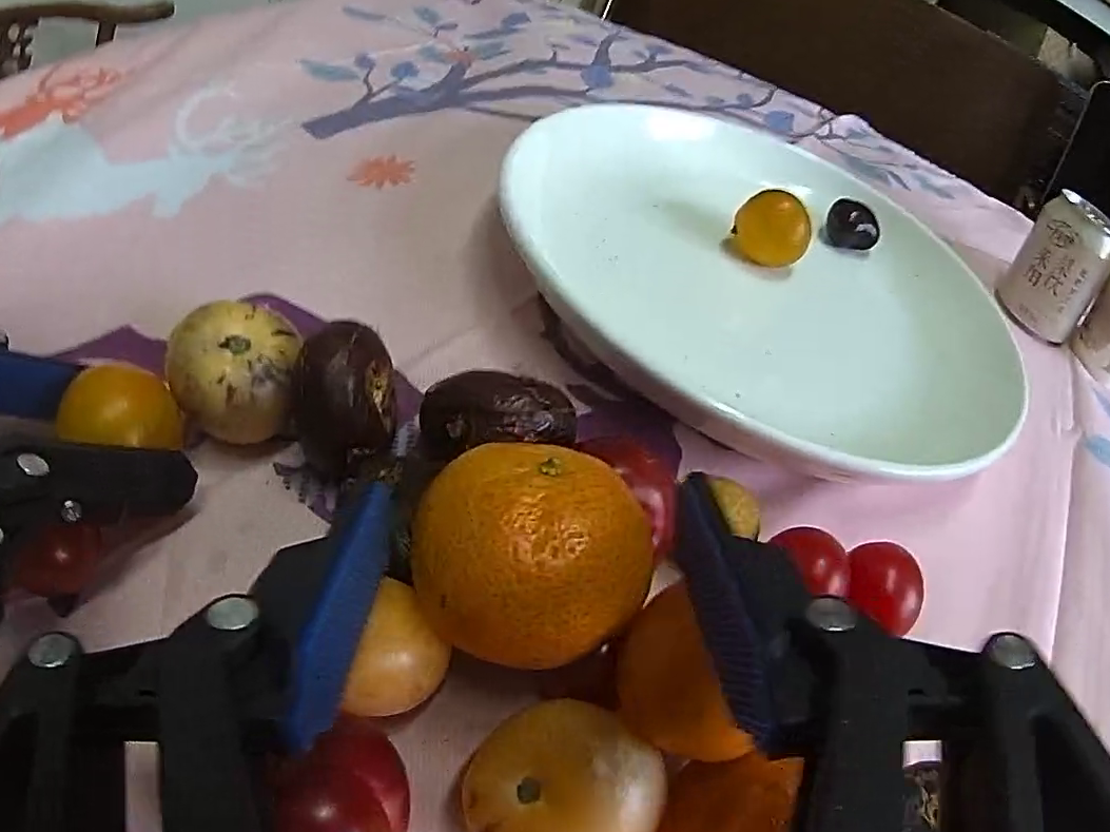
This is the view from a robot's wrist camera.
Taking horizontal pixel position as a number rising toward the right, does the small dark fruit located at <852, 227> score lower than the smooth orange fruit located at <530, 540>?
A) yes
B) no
B

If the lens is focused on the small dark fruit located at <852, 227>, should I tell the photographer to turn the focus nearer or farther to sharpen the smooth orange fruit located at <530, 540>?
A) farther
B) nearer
B

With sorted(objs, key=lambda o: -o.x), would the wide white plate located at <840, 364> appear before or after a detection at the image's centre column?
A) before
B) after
A

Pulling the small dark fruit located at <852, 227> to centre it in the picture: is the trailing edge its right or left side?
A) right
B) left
A

